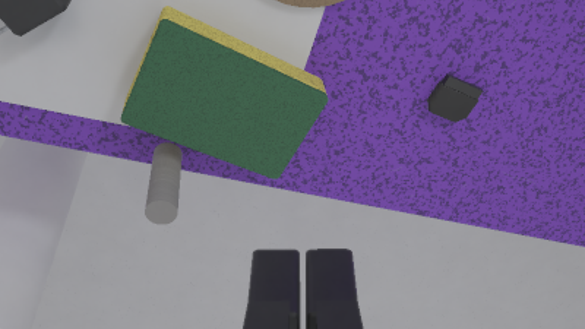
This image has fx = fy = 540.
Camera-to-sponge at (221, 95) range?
About 32 cm.
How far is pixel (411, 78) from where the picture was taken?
36 cm.
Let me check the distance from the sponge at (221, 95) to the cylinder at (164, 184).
I get 6 cm.
